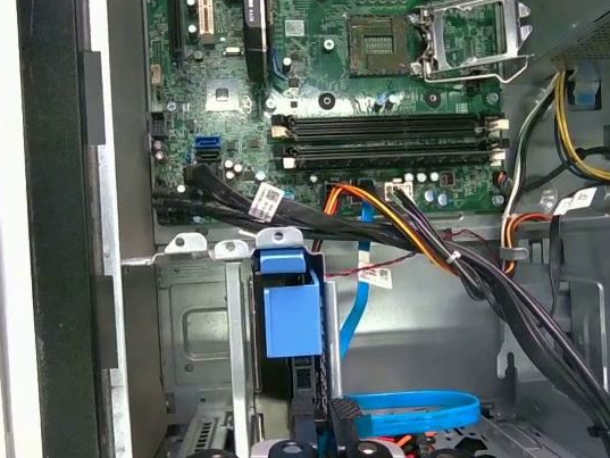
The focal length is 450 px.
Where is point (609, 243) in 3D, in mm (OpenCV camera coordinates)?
(154, 8, 231)

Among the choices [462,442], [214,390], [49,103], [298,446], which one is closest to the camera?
[298,446]

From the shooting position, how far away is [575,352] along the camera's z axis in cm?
22.3

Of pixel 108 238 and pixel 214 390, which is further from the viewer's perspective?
pixel 214 390

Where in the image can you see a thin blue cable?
[409, 406]

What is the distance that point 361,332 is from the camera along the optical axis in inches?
12.98

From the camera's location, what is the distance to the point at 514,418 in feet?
1.058

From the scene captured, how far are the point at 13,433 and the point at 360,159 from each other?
30.6 cm

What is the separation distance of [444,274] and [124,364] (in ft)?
0.817

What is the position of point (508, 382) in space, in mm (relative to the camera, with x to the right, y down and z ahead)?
(151, 114, 333)

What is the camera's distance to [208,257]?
17.0cm

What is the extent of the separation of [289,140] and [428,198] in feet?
0.338

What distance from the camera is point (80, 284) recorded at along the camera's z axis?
14.4 cm

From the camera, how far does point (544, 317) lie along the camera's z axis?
237 millimetres

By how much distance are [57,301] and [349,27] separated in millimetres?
264

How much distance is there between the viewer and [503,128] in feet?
1.010

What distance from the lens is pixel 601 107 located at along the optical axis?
34.6 cm

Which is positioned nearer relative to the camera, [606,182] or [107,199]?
[107,199]
